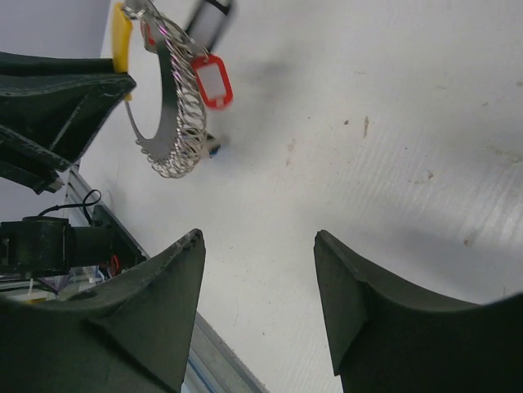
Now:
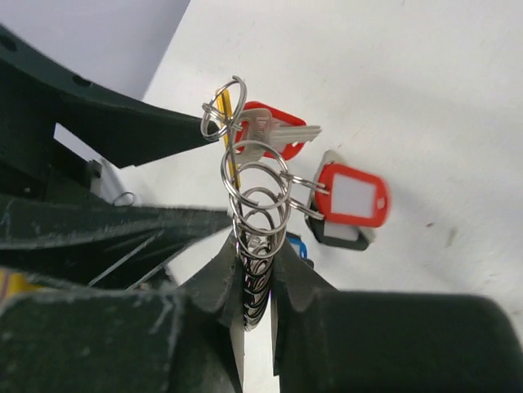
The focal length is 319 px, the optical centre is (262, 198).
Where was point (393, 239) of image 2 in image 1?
[318, 148]
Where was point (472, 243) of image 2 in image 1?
[385, 125]
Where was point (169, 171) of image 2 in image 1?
[126, 160]
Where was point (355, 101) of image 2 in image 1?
[263, 31]
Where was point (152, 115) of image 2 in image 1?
moved
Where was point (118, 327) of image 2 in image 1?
on the gripper
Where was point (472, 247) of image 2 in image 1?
[385, 129]
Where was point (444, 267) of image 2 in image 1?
[366, 157]
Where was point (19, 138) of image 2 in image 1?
out of view
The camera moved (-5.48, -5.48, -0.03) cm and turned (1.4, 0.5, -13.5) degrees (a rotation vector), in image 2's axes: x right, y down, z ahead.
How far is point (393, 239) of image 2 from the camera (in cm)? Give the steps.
In image 1: (318, 148)
Lens distortion: small
Without the rotation = (318, 148) rotated by (-1.4, -0.5, 13.5) degrees = (324, 170)
Parallax in x = 324 - 393 = -69 px
Pixels from centre = 324 - 262 = 62 px
Depth = (focal length * move right - pixels from centre * move ahead) / parallax = (319 * (-5.48) - 62 * (-0.03)) / (-69) = (-1748.12 - (-1.86)) / (-69) = -1746.26 / (-69) = 25.3 cm
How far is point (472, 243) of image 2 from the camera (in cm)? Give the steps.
In image 1: (385, 125)
Lens distortion: small
Without the rotation = (385, 125) rotated by (-1.4, -0.5, 13.5) degrees = (394, 163)
Parallax in y = 163 - 243 = -80 px
Pixels from centre = 163 - 198 = -35 px
Depth = (focal length * move down - pixels from centre * move ahead) / parallax = (319 * (-5.48) - (-35) * (-0.03)) / (-80) = (-1748.12 - 1.05) / (-80) = -1749.17 / (-80) = 21.9 cm
